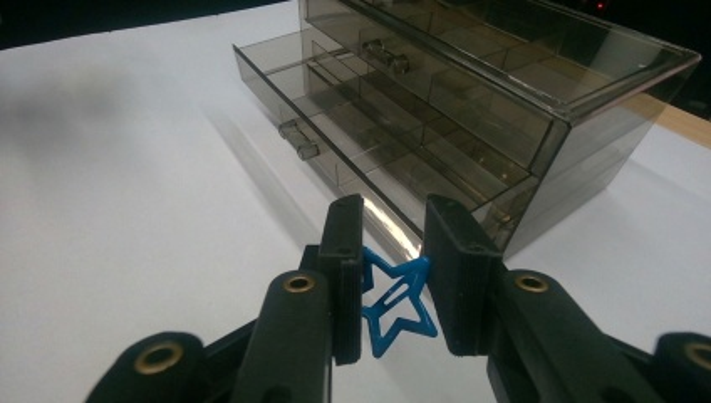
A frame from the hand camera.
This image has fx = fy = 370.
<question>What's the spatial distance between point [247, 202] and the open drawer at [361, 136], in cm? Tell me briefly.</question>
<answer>I get 10.3 cm.</answer>
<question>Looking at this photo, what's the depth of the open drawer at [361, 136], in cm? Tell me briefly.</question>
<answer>It's roughly 29.2 cm from the lens.</answer>
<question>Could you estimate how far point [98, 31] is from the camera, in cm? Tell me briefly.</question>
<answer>I'd say 45.6 cm.</answer>
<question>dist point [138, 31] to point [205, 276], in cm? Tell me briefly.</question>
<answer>My estimate is 39.0 cm.</answer>
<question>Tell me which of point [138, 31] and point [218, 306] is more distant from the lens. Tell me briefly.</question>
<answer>The farther one is point [138, 31].</answer>
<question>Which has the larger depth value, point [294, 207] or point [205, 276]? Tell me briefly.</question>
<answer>The more distant is point [294, 207].</answer>
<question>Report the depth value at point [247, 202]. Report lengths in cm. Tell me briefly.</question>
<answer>25.4 cm.</answer>
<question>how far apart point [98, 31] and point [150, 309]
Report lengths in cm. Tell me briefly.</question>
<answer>About 43.4 cm apart.</answer>
